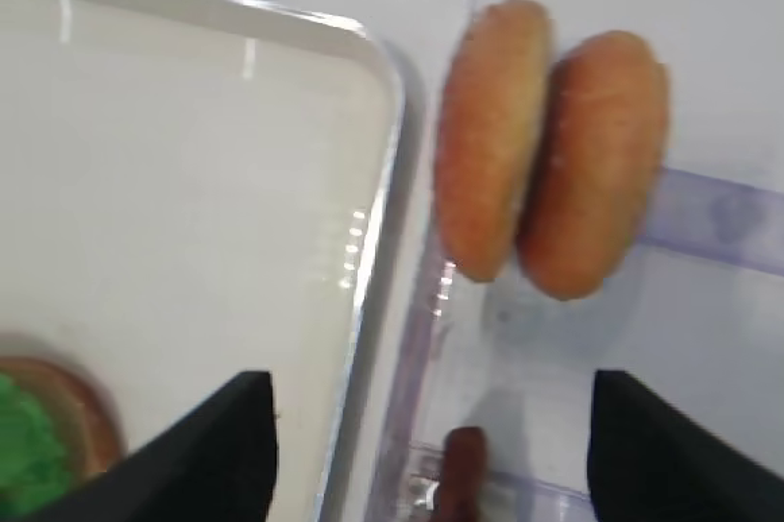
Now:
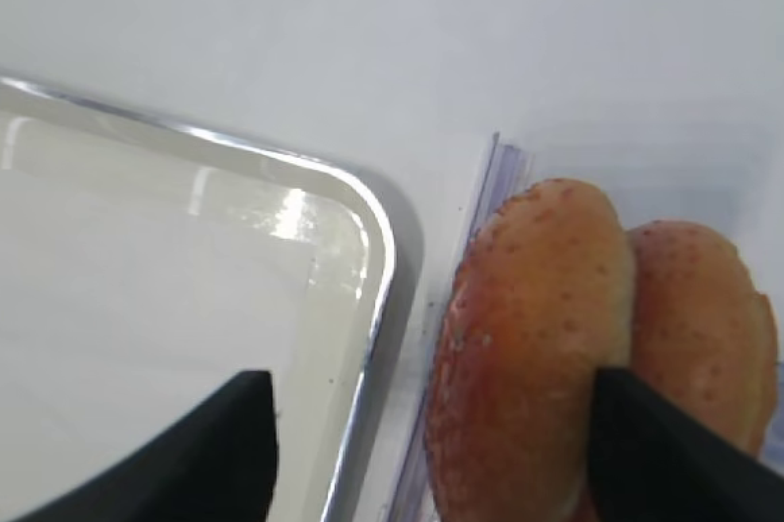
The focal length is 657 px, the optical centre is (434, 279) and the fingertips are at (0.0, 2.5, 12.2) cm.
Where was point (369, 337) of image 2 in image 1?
[386, 171]
